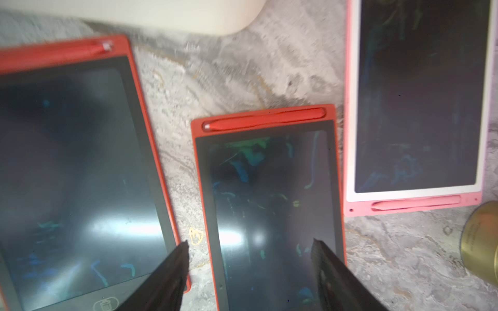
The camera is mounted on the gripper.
Operator: Calculate the end-effector-frame translation, excluding approach, that aligns the gripper with the pink-framed tablet at (419,46).
A: 7.2 in to the right; 3.9 in down
B: 7.2 in to the left; 3.9 in down
C: 7.2 in to the left; 3.9 in up
D: 7.2 in to the right; 3.9 in up
Robot: D
Operator: Along the tool's pointing axis, how far past the tip is the pink-framed tablet at (419,46)?
A: 3.0 in
B: 12.5 in
C: 1.5 in
D: 6.2 in
Robot: D
